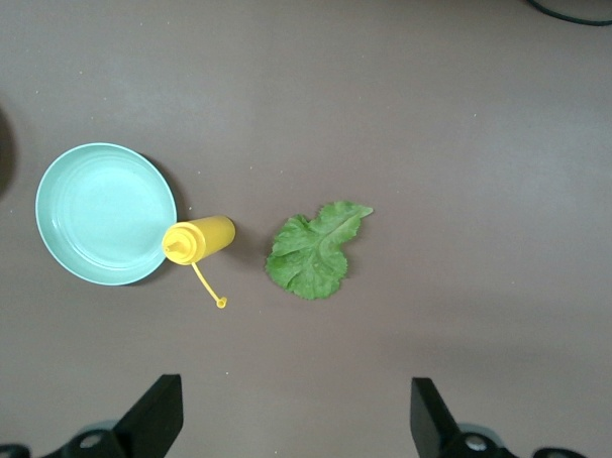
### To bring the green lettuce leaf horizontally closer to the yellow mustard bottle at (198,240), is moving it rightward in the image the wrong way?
yes

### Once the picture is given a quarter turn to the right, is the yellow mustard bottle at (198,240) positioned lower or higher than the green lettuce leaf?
higher

